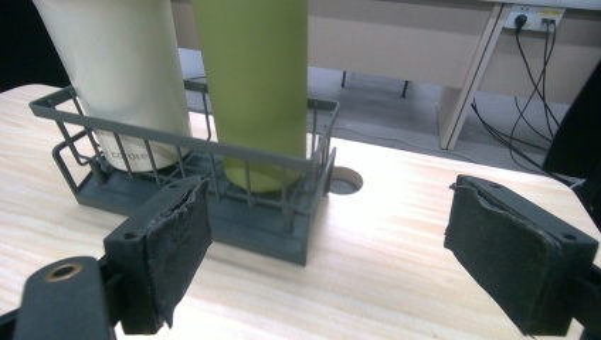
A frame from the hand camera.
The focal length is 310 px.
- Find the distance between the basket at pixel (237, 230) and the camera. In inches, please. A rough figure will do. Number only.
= 10
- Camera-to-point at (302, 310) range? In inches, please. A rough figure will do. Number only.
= 9
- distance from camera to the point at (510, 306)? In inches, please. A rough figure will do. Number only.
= 3
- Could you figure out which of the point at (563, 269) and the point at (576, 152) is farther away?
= point at (576, 152)
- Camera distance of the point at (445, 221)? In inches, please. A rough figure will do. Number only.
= 12
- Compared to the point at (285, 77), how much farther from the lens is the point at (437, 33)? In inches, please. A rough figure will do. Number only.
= 43
